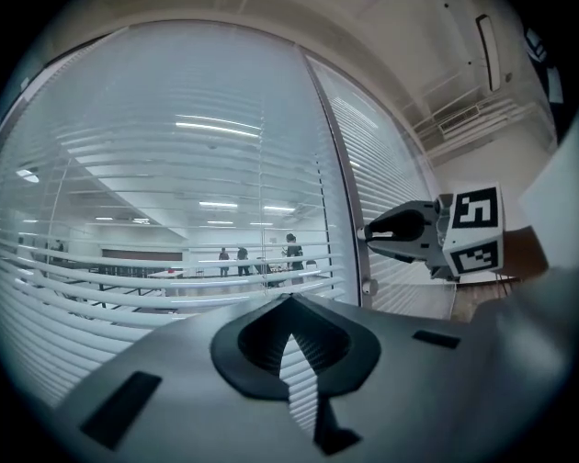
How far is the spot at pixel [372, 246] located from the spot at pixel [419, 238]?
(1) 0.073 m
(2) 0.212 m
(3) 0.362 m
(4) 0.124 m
(1)
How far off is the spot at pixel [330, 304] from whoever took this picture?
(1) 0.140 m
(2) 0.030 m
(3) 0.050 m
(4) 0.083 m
(4)
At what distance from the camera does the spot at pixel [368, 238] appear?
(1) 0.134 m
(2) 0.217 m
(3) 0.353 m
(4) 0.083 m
(2)
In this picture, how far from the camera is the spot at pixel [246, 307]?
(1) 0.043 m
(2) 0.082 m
(2)
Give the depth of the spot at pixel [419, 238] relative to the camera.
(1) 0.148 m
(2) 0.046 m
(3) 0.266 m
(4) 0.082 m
(1)
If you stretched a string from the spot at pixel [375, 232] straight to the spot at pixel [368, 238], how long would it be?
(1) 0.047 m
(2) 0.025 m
(2)
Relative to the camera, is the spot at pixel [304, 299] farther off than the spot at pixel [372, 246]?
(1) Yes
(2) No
(2)
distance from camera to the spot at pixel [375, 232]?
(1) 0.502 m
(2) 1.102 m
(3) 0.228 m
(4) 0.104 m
(3)
